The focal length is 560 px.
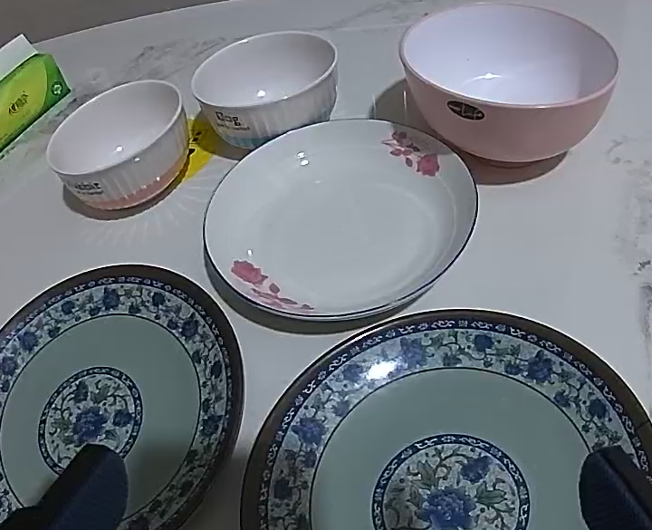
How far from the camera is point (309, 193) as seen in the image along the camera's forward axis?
1.253 feet

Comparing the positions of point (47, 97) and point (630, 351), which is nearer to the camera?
point (630, 351)

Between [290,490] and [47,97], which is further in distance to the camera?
[47,97]

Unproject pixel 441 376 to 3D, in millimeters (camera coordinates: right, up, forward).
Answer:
(59, -57, 275)

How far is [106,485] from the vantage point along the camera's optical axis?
0.317 ft

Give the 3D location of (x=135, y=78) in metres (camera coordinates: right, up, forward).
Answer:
(-0.210, 0.205, 0.563)

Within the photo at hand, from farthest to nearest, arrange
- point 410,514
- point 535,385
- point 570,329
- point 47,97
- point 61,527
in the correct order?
1. point 47,97
2. point 570,329
3. point 535,385
4. point 410,514
5. point 61,527

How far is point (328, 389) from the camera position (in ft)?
0.895

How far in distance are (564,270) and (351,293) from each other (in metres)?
0.130

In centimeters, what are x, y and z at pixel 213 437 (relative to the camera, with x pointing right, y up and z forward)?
(-5.7, -8.6, 26.7)

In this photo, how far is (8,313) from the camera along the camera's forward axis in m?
0.368

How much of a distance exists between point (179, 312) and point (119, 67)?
1.317 ft

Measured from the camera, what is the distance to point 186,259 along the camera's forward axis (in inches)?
14.57

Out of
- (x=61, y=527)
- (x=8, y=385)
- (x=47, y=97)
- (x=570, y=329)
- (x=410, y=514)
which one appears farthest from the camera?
(x=47, y=97)

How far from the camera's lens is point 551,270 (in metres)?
0.315

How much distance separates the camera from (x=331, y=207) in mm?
371

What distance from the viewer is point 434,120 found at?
1.133 ft

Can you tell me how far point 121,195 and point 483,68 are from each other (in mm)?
288

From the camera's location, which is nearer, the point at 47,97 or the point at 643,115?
the point at 643,115

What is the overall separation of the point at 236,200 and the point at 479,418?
0.210m

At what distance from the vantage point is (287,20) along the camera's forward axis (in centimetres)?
59.1

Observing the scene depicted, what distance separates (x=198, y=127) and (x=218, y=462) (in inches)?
12.39

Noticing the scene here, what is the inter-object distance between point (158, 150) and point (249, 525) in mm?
255
